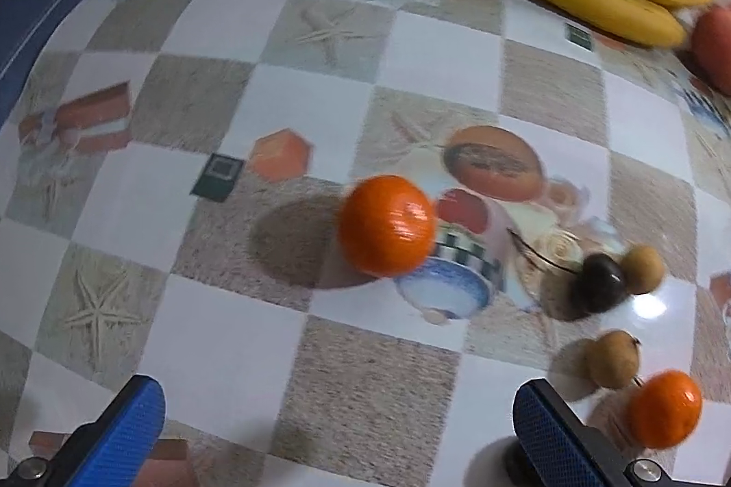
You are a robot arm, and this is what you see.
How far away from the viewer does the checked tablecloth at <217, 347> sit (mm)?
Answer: 173 mm
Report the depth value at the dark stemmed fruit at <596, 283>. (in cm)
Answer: 15.6 cm
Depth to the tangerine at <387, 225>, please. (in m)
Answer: 0.151 m
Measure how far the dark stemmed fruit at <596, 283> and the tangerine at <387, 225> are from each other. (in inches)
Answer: 3.8 in
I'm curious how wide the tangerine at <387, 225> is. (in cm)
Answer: 3.7 cm
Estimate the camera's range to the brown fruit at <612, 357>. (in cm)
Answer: 14.3 cm
